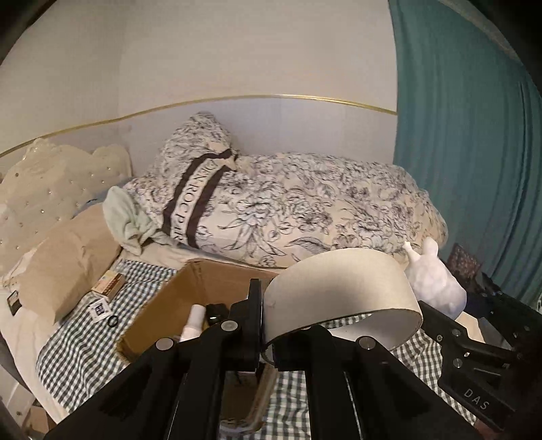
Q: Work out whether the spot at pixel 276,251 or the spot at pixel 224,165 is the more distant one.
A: spot at pixel 224,165
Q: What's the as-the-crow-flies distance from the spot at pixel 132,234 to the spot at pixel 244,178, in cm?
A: 45.0
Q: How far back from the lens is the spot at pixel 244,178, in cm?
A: 70.5
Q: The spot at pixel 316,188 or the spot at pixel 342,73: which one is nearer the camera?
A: spot at pixel 316,188
